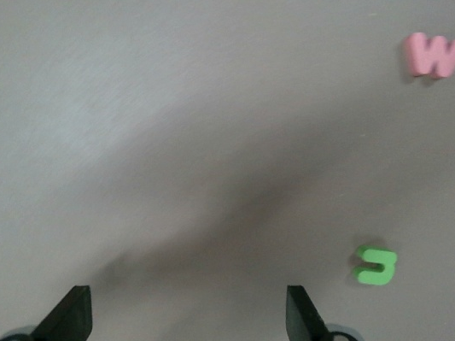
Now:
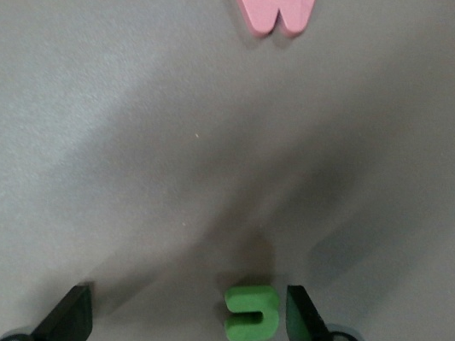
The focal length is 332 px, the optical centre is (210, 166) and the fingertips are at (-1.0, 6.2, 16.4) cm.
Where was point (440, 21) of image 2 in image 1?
out of view
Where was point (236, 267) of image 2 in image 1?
[372, 231]
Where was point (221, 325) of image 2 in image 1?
[350, 270]
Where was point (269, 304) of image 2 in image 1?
[391, 260]
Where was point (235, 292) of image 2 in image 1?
[368, 248]
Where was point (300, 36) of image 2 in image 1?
[442, 79]
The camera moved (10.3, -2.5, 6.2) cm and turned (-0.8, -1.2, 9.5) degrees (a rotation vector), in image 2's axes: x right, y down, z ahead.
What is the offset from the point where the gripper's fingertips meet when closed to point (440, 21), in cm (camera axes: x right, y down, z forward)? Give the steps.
In image 1: out of view, so can't triangulate
Depth by eye ≈ 15.3 cm
Right of the camera ≈ 10.7 cm
Down from the camera ≈ -6.8 cm
Offset = (right, down, depth) - fingertips = (10.7, -6.8, 15.3) - (-1.0, 6.2, 16.4) = (11.7, -13.0, -1.1) cm
Is that point where the fingertips would close? no
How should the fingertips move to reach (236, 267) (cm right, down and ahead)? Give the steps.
In image 1: (372, 231)
Lens distortion: small
Corrected for the turn = (372, 231) rotated by (0.8, 1.2, -9.5) degrees = (389, 198)
Disparity in x = 389 - 236 = 153 px
Pixels from centre = 389 - 210 = 179 px
Depth = (focal length × move right - pixels from centre × move ahead) / disparity = (332 × 10.3 - 179 × 6.2) / 153 = (3419.6 - 1109.8) / 153 = 2309.8 / 153 = 15.1 cm
Right of the camera = (x - centre x) × depth / focal length = (236 - 210) × 15.1 / 332 = 1.2 cm
Down from the camera = (y - centre y) × depth / focal length = (267 - 166) × 15.1 / 332 = 4.6 cm
Offset = (right, down, depth) - fingertips = (1.2, 4.6, 15.1) - (-1.0, 6.2, 16.4) = (2.2, -1.6, -1.3) cm
Is that point where the fingertips would close? maybe
